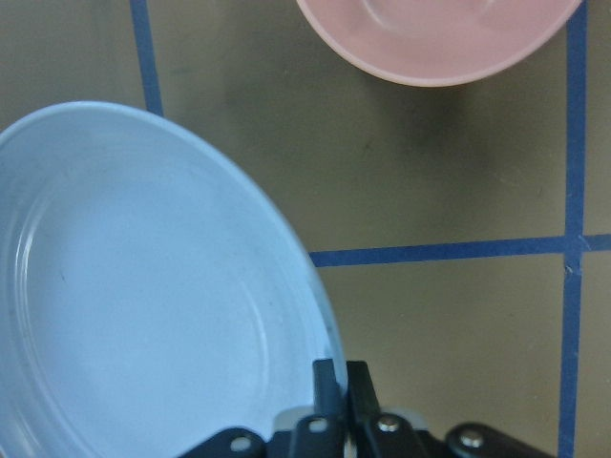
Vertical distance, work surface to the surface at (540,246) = 0.0 centimeters.
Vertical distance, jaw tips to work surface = 11.8 centimeters.
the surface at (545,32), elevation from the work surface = 5.3 centimeters.
